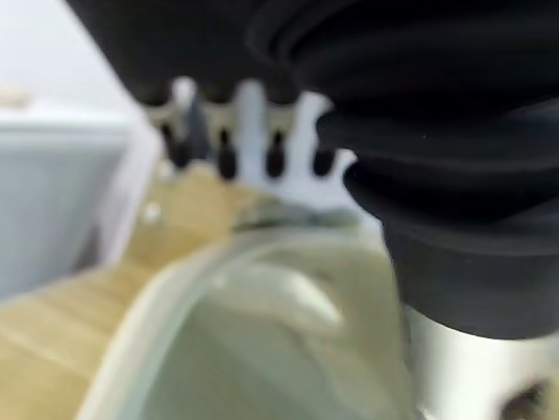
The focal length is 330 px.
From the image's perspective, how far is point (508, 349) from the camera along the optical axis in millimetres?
87

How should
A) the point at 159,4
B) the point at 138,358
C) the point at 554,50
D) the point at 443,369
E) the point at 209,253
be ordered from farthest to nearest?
1. the point at 209,253
2. the point at 138,358
3. the point at 443,369
4. the point at 159,4
5. the point at 554,50

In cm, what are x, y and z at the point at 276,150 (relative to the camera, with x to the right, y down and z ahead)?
(-0.1, -2.8, 16.0)

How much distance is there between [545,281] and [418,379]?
0.053 meters

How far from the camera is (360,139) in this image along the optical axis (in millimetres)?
70

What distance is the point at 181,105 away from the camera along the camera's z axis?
134 millimetres

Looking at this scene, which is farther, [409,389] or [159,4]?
[409,389]

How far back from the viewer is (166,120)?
131 millimetres

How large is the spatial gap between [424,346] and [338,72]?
8.1cm

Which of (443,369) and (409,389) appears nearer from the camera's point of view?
(443,369)

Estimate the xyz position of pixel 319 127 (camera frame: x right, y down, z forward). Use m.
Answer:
(0.009, -0.019, 0.079)

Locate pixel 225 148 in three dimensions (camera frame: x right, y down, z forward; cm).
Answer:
(-2.6, -2.9, 15.6)

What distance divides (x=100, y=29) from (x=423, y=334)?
0.121m

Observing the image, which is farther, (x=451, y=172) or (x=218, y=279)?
(x=218, y=279)

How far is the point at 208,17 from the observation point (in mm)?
75

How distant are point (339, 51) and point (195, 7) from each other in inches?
1.33

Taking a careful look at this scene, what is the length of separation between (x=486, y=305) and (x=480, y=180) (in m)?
0.035

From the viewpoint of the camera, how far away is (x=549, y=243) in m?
0.063

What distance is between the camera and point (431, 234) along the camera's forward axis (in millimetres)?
70

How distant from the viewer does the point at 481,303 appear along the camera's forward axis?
8.1cm

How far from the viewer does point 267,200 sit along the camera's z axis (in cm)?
21.5

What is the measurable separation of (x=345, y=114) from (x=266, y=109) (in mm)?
69

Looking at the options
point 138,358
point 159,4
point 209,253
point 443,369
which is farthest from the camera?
point 209,253
